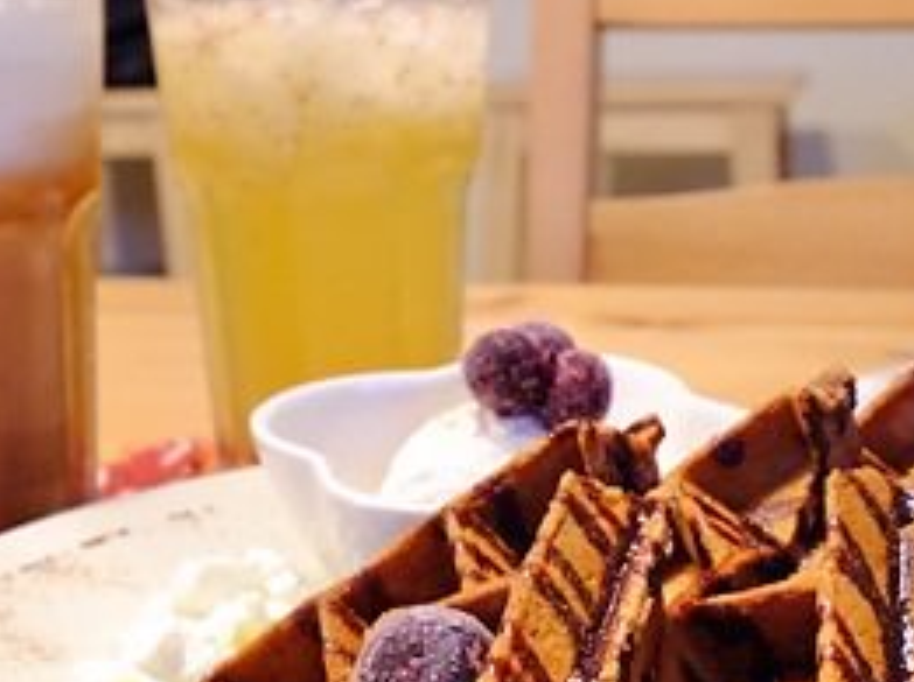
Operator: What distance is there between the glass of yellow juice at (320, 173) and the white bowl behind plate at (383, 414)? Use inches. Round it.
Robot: 4
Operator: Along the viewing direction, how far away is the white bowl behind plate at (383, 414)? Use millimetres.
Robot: 578
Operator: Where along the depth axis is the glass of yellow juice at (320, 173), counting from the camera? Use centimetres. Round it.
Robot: 66
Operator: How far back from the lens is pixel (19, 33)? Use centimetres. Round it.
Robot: 56
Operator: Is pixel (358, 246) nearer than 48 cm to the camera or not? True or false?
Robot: False.
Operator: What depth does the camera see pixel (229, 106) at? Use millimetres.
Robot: 653
